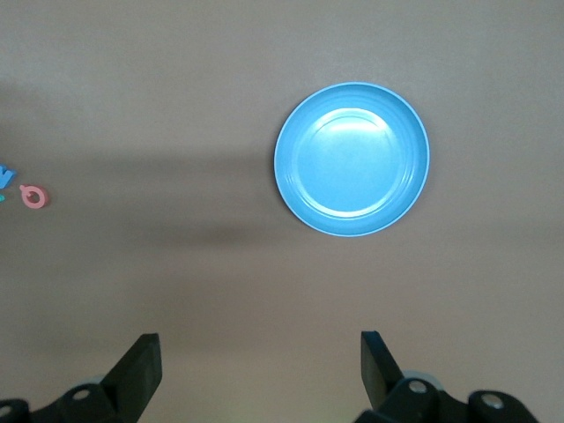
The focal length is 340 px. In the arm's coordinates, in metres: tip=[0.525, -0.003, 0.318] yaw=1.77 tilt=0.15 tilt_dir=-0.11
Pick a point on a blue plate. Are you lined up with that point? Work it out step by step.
Blue plate: pixel (351, 154)
Going straight down, the gripper lands at: (283, 200)
Error right in the picture ≈ 0.090 m
Error up in the picture ≈ 0.057 m
Picture right, in the arm's axes = (cos(yaw), sin(yaw)) = (cos(1.77), sin(1.77)) = (-0.198, 0.980)
Picture up, in the arm's axes = (-sin(yaw), cos(yaw)) = (-0.980, -0.198)
Move = error right · picture right + error up · picture up = 0.090 · (-0.198, 0.980) + 0.057 · (-0.980, -0.198) = (-0.074, 0.077) m
Goal = tip + move = (0.525, -0.003) + (-0.074, 0.077) = (0.451, 0.074) m
Distance to move = √((-0.074)² + 0.077²) = 0.107 m
Lined up (within 0.02 m)? 0.107 ≥ 0.02, so no
